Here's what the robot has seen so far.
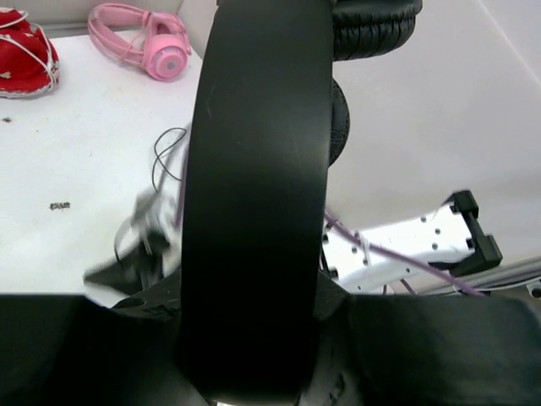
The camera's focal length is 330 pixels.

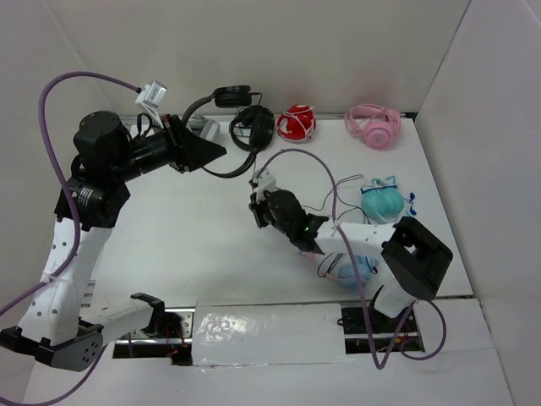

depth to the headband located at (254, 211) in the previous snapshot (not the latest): 6.0 centimetres
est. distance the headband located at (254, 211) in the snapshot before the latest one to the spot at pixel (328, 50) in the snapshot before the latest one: 3.6 centimetres
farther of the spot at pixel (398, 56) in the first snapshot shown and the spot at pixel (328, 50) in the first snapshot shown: the spot at pixel (398, 56) in the first snapshot shown
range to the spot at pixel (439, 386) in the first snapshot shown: 3.0 centimetres
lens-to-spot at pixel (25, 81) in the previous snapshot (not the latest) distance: 54.8 centimetres
